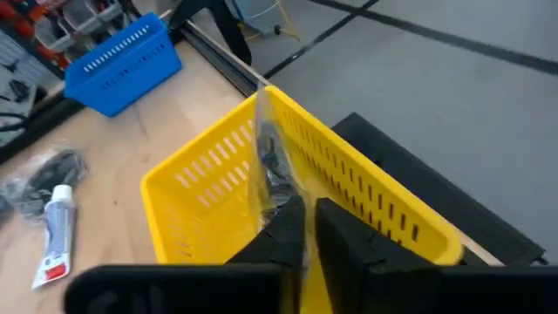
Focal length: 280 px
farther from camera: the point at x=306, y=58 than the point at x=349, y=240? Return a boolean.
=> True
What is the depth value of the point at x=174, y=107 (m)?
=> About 0.34 m.
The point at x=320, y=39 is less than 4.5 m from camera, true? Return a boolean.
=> True
